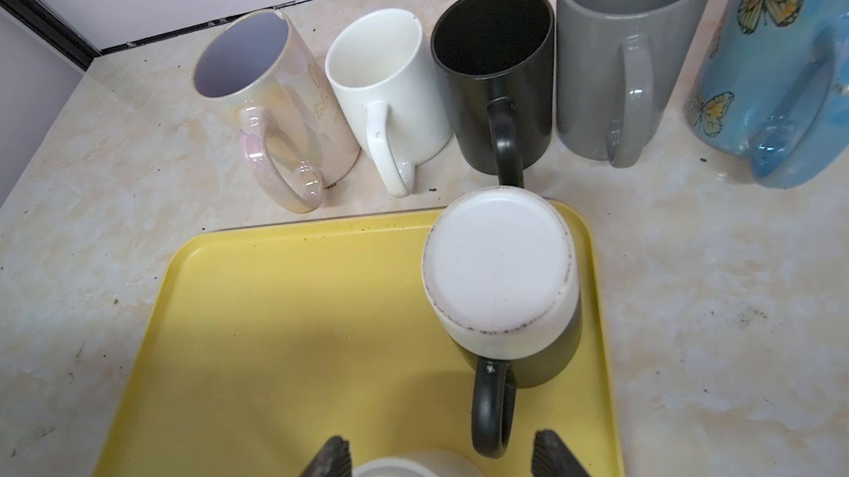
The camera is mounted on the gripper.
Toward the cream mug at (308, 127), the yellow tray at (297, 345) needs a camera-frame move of 0.3 inches right, 6.4 inches up and 0.1 inches forward.
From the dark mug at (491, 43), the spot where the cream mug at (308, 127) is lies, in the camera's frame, 5.7 inches left, 2.1 inches down and 0.6 inches forward.
